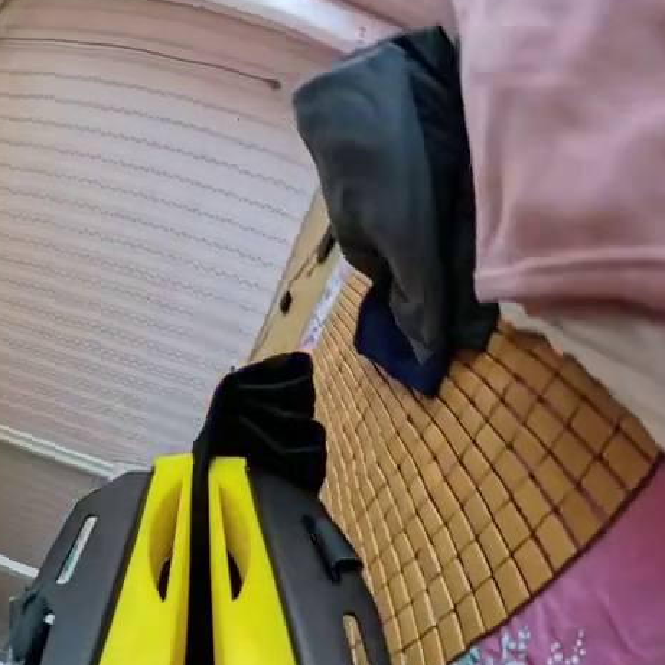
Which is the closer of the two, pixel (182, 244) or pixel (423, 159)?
Pixel (423, 159)
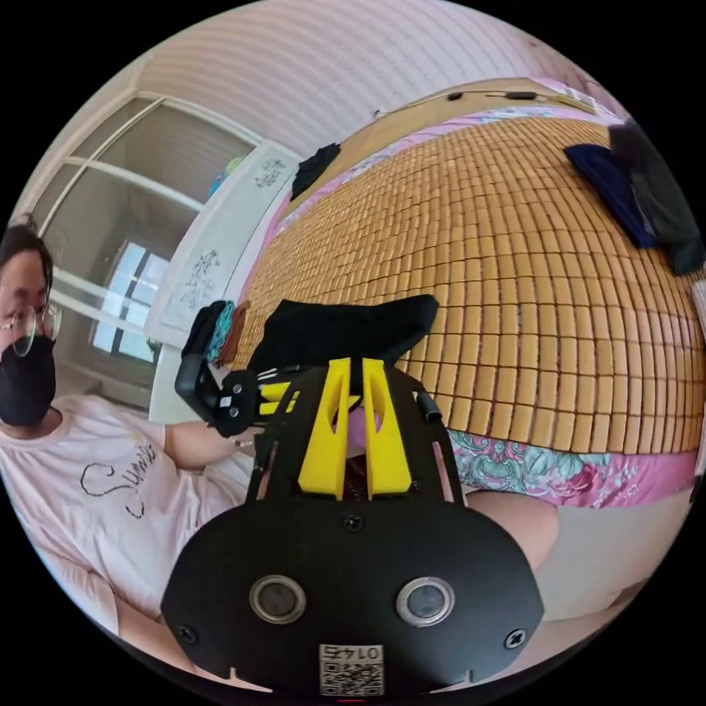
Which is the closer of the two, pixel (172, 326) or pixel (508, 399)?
Pixel (508, 399)
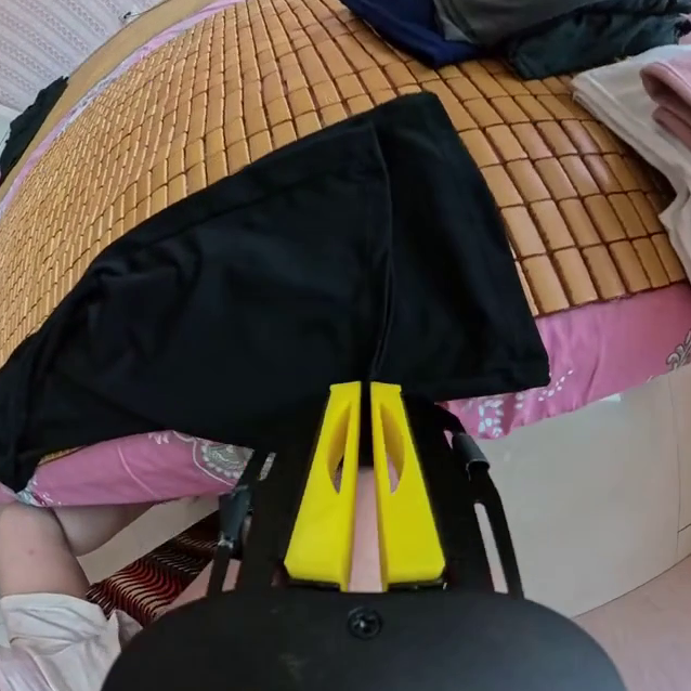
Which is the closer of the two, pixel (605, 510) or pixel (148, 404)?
Pixel (148, 404)
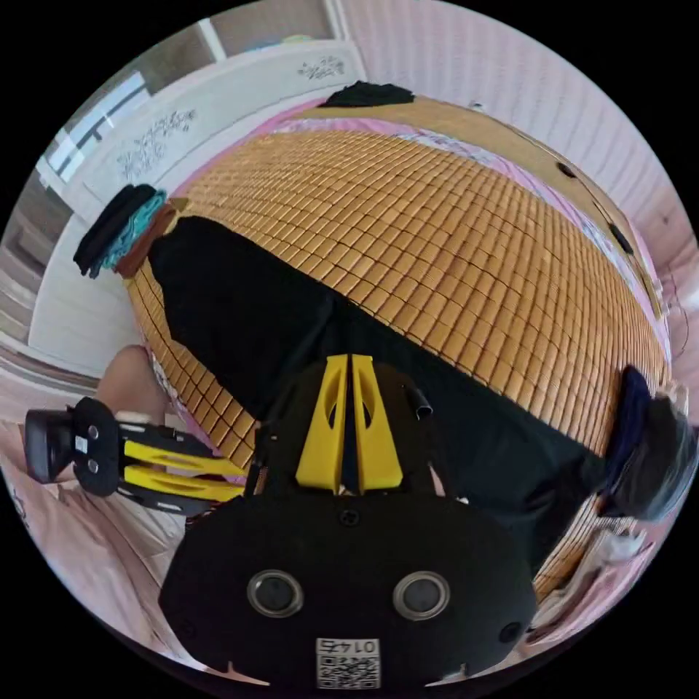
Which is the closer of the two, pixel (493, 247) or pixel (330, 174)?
Pixel (493, 247)
